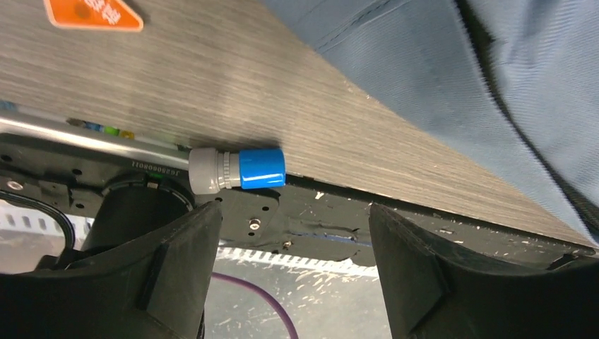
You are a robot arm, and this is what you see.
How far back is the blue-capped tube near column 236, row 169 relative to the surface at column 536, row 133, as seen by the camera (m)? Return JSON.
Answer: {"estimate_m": 0.094}
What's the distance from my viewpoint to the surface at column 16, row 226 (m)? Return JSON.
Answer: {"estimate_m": 0.260}
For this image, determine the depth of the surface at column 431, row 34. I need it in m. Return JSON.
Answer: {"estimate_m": 0.098}
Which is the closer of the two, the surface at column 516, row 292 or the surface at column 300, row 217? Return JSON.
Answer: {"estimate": "surface at column 516, row 292"}
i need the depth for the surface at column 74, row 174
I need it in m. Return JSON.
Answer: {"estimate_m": 0.218}
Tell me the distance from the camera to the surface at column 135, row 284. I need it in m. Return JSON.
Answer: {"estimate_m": 0.073}
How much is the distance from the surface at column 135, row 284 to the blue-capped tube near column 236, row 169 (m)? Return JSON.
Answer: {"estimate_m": 0.139}
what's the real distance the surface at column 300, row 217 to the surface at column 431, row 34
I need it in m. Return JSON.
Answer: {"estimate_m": 0.218}
